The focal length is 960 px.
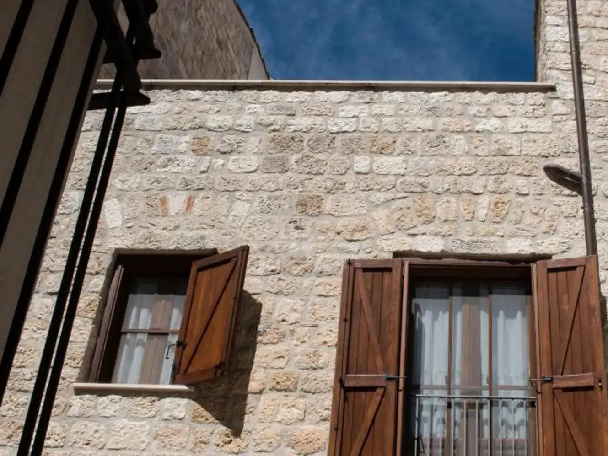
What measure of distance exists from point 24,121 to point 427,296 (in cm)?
554

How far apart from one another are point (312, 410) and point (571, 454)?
190 centimetres

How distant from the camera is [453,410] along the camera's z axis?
705 cm

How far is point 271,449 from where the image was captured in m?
7.00

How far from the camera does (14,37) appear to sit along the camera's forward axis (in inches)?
76.1

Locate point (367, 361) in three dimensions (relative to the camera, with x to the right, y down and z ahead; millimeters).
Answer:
(470, 986, 7110)

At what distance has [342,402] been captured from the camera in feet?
22.8

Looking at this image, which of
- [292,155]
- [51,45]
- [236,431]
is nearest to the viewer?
[51,45]

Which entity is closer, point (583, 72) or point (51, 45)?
point (51, 45)

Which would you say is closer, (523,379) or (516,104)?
(523,379)

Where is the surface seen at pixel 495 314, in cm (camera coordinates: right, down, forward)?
(151, 68, 747)

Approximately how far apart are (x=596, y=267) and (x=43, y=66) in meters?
5.48

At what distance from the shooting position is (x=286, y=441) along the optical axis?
23.1 ft

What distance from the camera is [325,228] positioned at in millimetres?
7981

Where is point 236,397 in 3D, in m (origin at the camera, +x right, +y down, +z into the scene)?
(-0.49, 1.26, 7.27)

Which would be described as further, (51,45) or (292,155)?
(292,155)

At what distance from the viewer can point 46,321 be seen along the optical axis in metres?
7.70

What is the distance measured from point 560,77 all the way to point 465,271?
221 centimetres

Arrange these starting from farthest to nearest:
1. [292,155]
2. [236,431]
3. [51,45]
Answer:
1. [292,155]
2. [236,431]
3. [51,45]

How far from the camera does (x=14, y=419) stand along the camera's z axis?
7.23 meters

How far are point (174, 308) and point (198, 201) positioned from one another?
0.93 metres

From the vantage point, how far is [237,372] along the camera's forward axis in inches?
290

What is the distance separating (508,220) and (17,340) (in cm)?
603
